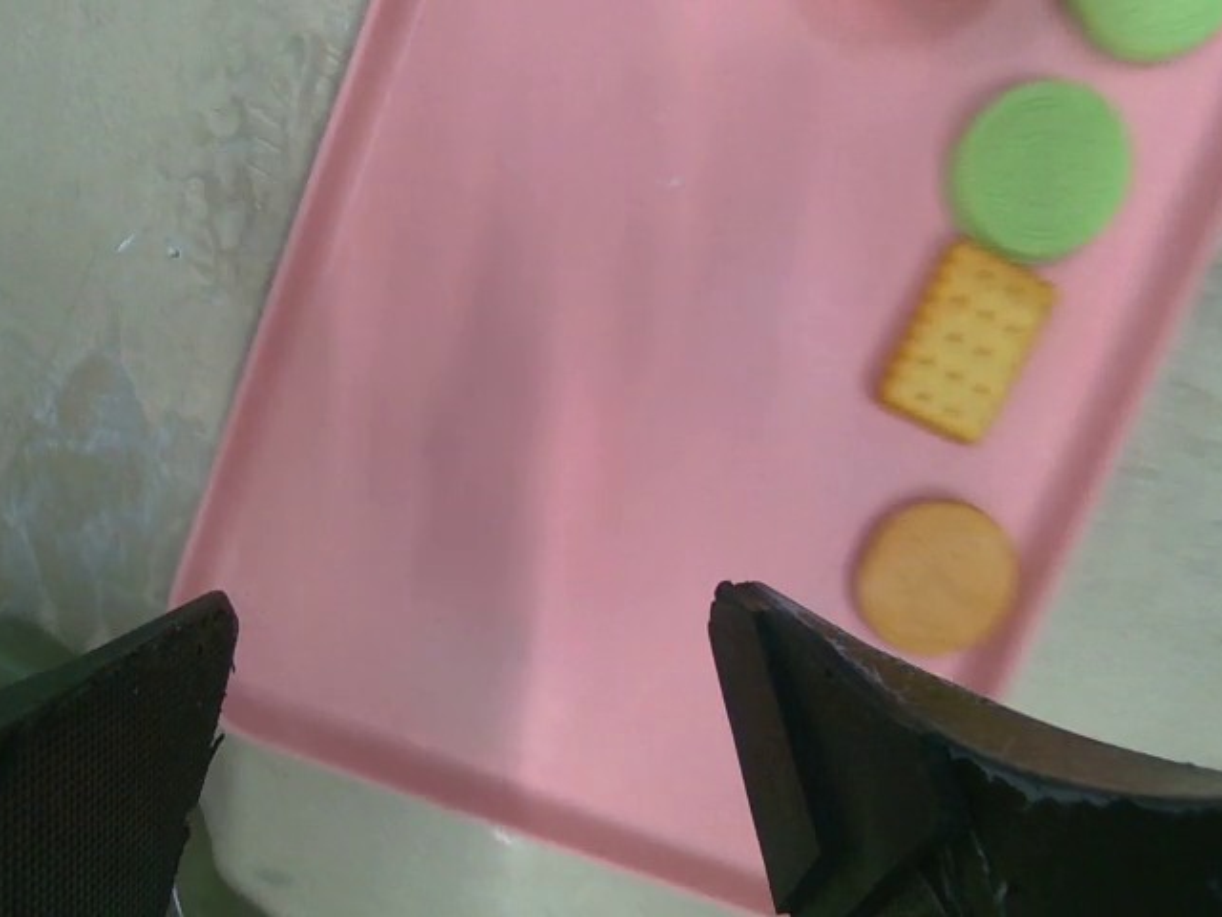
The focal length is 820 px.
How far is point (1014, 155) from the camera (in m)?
0.211
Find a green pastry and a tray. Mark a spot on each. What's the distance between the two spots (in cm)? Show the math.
Green pastry: at (1043, 153), depth ≈ 21.1 cm
Tray: at (560, 430), depth ≈ 22.4 cm
Gap in the image plane ≈ 14.4 cm
Depth gap = 22.4 - 21.1 = 1.3 cm
Total distance = √(gap in the image plane² + depth gap²) = √(14.4² + 1.3²) = 14.5 cm
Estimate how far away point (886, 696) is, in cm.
9.2
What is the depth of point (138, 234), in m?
0.218
